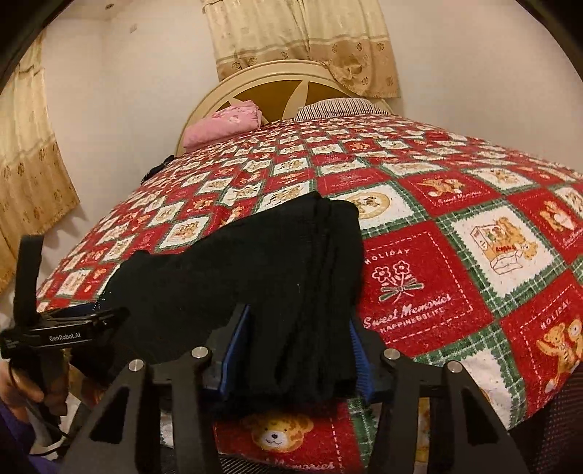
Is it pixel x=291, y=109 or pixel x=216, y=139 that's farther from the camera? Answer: Pixel x=291, y=109
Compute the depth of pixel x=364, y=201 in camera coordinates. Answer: 8.5 inches
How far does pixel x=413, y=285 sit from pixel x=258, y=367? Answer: 4.1 inches
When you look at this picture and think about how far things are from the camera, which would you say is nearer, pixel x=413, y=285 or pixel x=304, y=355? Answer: Pixel x=304, y=355
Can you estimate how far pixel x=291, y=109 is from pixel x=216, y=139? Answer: 26.6 inches
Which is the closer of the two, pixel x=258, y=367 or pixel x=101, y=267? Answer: Pixel x=258, y=367
